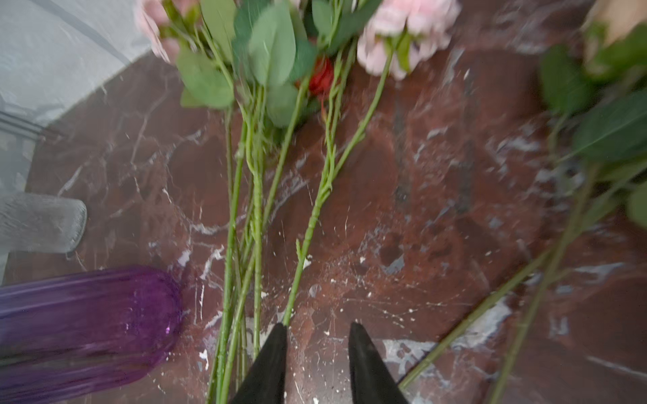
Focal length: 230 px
[request] What direction, left or right, puts the gripper in line with the frilly pink bloom @ 151,17?
[reply] left
[request] What direction, left or right, puts the gripper in line with the purple vase @ 91,329?
[reply] left
[request] Point the gripper at the frilly pink bloom @ 151,17: going by the camera picture, up or down?
[reply] up
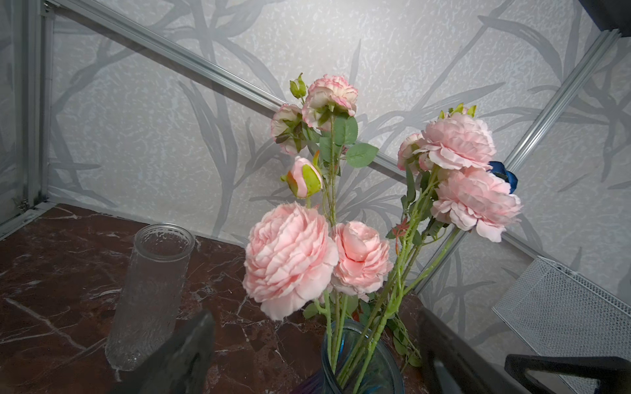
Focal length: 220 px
[request] What direction, left or right, puts the gripper in line with the vase @ 382,381?
[reply] right
[request] What direction, left or right, puts the gripper in line with the frilly pink bloom @ 292,257?
[reply] left
[request] Point the gripper at the vase @ 382,381: going by the camera picture, up or down?
[reply] down
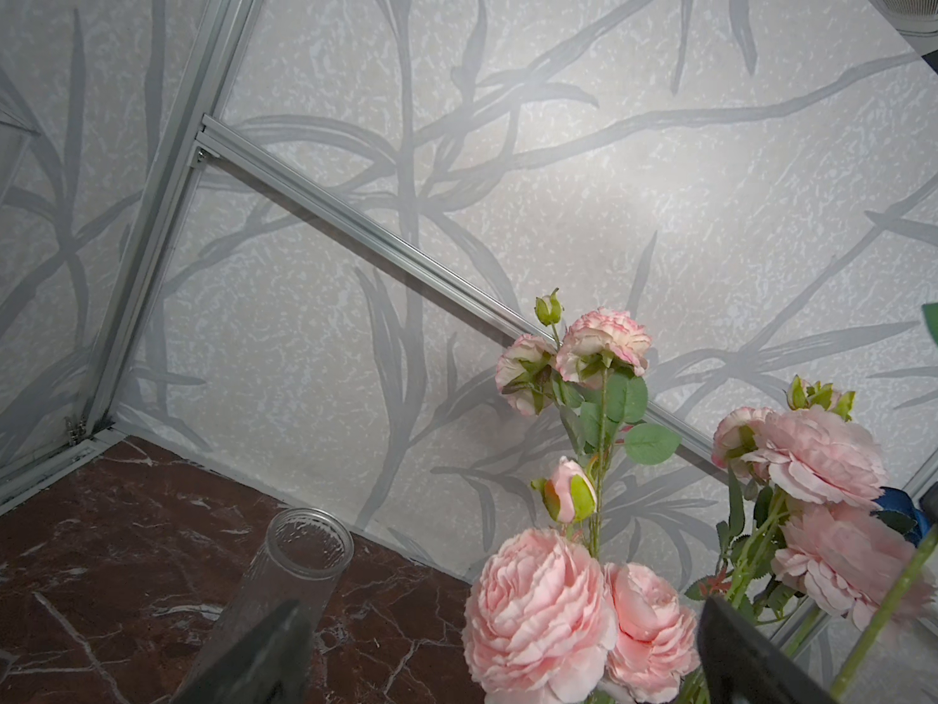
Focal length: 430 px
[request] What direction, left or right, puts the gripper in line with the pink flower @ 540,633?
[reply] right
[request] What direction, left or right, puts the gripper in line with the frilly pink bloom @ 819,453?
[reply] right
[request] Point the gripper at the pink flower @ 540,633: going by the camera picture, up or down?
[reply] down
